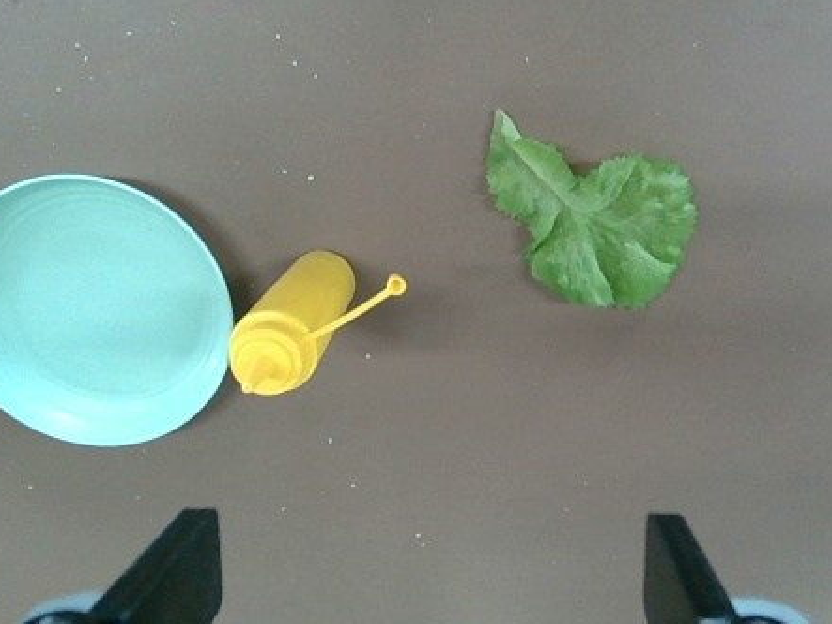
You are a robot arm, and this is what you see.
Input: To stack the yellow squeeze bottle at pixel 280,339 on top of the leaf, which way across the picture must the yellow squeeze bottle at pixel 280,339 be moved, right or left?
Output: right
Input: If the leaf were knocked directly away from the yellow squeeze bottle at pixel 280,339, would it slide toward the left or right edge of the picture?
Output: right
